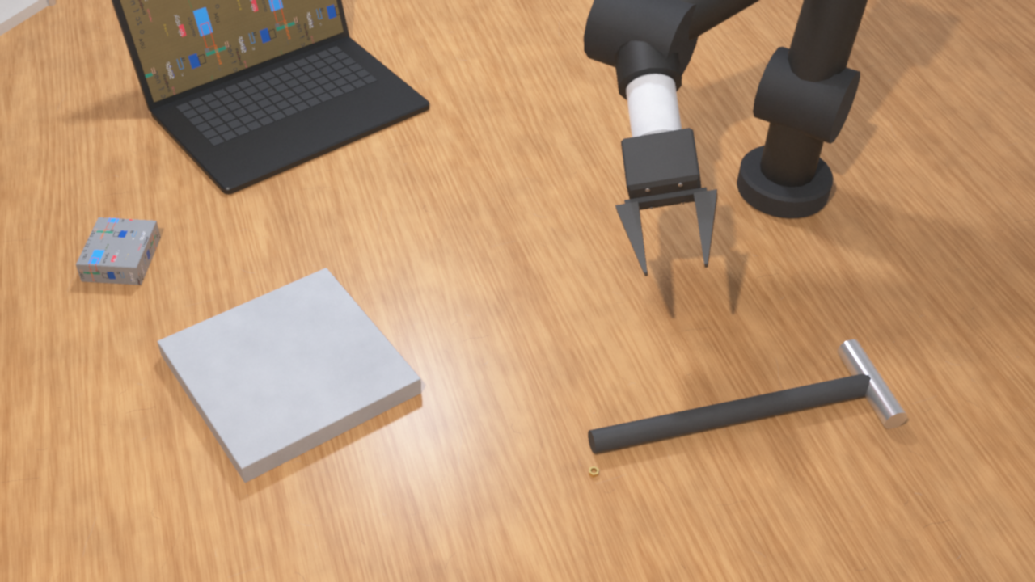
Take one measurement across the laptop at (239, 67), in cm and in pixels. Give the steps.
Actual size ≈ 32.8 cm
Edge pixels: (147, 107), (346, 22)
Size in pixels = √((346 - 147)² + (107 - 22)²) = 216 px
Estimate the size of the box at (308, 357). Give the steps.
Actual size ≈ 21.5 cm
Edge pixels: (199, 413), (374, 324)
Size in pixels = √((374 - 199)² + (413 - 324)²) = 196 px
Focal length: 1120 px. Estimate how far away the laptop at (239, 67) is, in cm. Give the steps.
Distance from the camera = focal length × actual size / size in pixels = 1120 × 32.8 / 216 = 170.1 cm
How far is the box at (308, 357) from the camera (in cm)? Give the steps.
Distance from the camera = focal length × actual size / size in pixels = 1120 × 21.5 / 196 = 122.9 cm
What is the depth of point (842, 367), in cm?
128.3
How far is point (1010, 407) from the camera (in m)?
1.248
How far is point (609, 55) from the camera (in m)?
1.248
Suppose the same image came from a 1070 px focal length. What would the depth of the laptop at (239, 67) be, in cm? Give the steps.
Distance from the camera = focal length × actual size / size in pixels = 1070 × 32.8 / 216 = 162.5 cm
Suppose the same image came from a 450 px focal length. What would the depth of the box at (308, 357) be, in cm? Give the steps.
Distance from the camera = focal length × actual size / size in pixels = 450 × 21.5 / 196 = 49.4 cm
